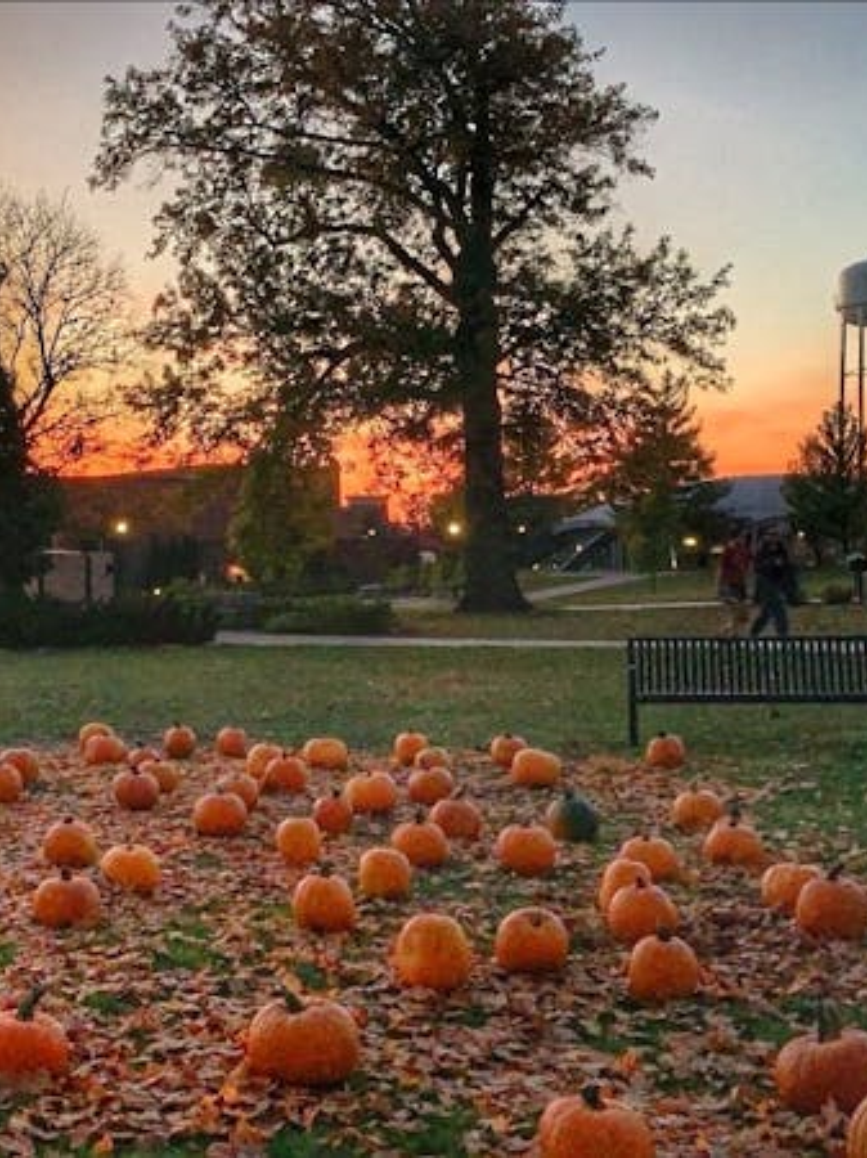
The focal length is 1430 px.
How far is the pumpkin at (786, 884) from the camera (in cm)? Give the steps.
Opposite edges: (762, 874), (820, 874)
Physical span ≈ 26.6 cm
Span in pixels = 820 - 762 = 58 px
Depth = focal length * physical span / span in pixels = 1430 * 26.6 / 58 = 655.8 cm
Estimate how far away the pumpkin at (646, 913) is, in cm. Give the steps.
Opposite edges: (604, 915), (679, 915)
Physical span ≈ 31.9 cm
Span in pixels = 679 - 604 = 75 px
Depth = focal length * physical span / span in pixels = 1430 * 31.9 / 75 = 608.2 cm
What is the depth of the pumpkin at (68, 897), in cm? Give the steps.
Opposite edges: (29, 900), (101, 900)
Physical span ≈ 32.9 cm
Span in pixels = 101 - 29 = 72 px
Depth = focal length * physical span / span in pixels = 1430 * 32.9 / 72 = 653.4 cm
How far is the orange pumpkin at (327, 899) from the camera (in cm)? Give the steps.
Opposite edges: (290, 905), (356, 905)
Physical span ≈ 29.8 cm
Span in pixels = 356 - 290 = 66 px
Depth = focal length * physical span / span in pixels = 1430 * 29.8 / 66 = 645.7 cm
